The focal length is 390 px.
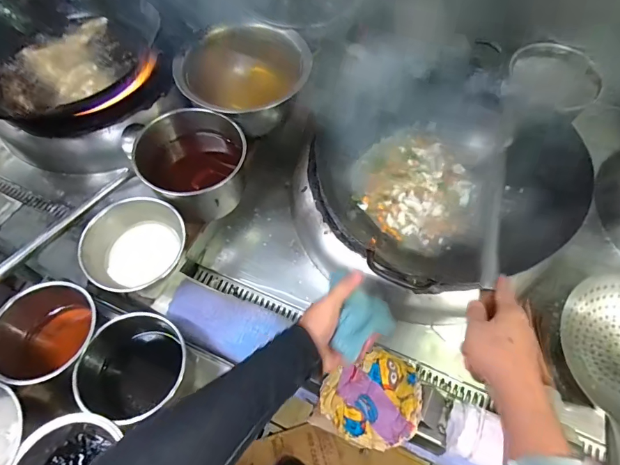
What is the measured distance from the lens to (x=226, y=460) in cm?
37.6

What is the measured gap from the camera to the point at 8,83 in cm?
86.0

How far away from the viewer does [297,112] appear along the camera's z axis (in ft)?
2.848

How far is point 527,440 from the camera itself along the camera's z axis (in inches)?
13.42

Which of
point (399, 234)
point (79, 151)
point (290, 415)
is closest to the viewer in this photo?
point (399, 234)

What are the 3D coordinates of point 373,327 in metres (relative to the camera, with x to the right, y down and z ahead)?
(0.078, 0.118, 0.486)

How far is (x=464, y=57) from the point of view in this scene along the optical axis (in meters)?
0.740

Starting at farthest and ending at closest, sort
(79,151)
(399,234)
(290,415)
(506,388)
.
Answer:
(290,415)
(79,151)
(399,234)
(506,388)

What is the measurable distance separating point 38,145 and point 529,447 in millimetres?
1076

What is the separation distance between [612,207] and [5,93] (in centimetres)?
135.6

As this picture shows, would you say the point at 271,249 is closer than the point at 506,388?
No

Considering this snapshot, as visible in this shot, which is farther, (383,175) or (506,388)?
(383,175)

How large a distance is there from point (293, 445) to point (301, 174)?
92.8 cm

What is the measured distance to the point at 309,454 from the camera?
124.4cm

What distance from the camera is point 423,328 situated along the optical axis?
0.740m

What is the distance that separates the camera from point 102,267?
0.702m

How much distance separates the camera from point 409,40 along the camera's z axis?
73.9 cm

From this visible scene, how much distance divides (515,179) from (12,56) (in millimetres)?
1115

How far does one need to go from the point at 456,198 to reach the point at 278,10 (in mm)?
627

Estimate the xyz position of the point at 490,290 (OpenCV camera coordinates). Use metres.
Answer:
(0.217, 0.070, 0.472)

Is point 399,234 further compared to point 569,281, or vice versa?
point 569,281

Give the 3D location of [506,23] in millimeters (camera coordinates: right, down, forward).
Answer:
(396, -423, 793)

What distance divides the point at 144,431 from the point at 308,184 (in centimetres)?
51.1
